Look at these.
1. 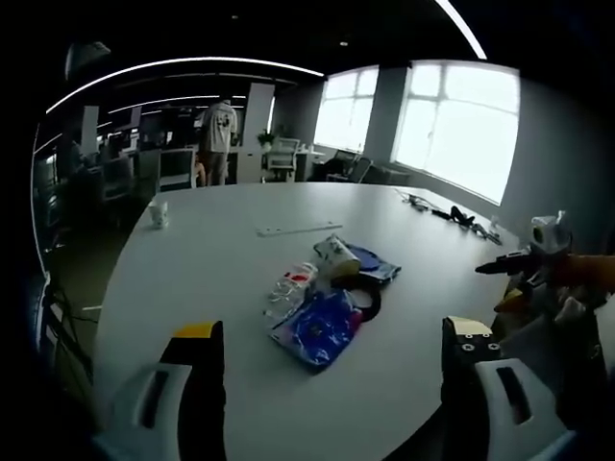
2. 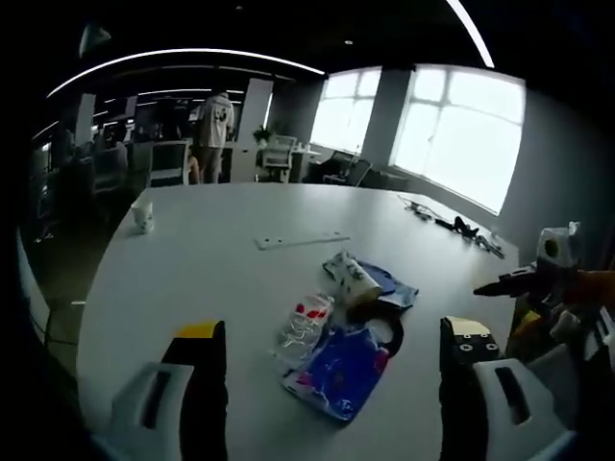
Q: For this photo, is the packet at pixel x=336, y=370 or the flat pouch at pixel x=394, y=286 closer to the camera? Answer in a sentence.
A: The packet is the nearer one.
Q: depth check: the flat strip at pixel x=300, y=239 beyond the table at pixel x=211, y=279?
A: Yes.
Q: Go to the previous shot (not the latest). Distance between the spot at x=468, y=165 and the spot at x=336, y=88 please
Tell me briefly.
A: roughly 3.10m
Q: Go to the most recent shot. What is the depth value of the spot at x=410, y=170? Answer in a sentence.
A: That's 2.55m.
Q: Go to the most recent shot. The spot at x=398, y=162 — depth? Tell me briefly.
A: Estimated at 2.69m.
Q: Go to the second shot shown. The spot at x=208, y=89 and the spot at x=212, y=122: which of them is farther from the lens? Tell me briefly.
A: Looks like the spot at x=208, y=89.
